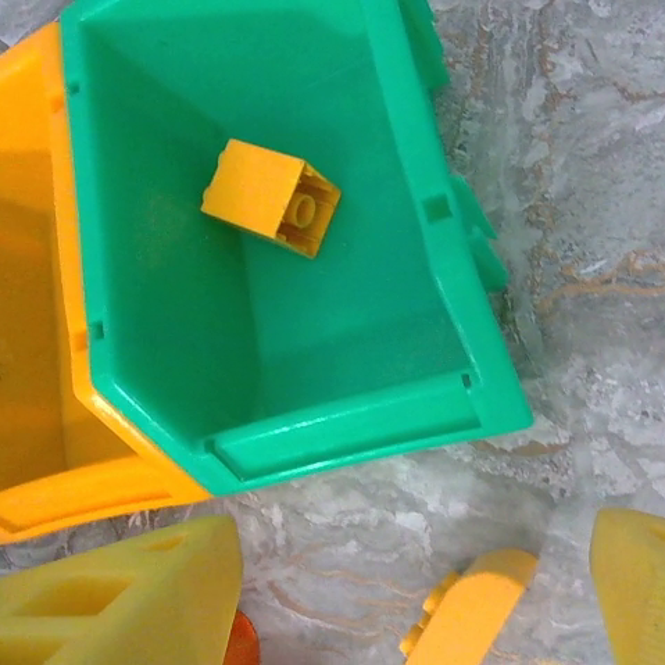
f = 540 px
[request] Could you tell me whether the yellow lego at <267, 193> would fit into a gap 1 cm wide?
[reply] No.
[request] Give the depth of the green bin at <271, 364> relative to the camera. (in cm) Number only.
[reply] 23.4
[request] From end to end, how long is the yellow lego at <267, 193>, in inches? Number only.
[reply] 1.9
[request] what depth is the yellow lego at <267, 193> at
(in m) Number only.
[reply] 0.207
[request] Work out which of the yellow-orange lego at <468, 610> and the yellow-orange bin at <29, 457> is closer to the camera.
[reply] yellow-orange lego
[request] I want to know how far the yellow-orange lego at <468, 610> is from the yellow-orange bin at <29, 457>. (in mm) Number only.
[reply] 219
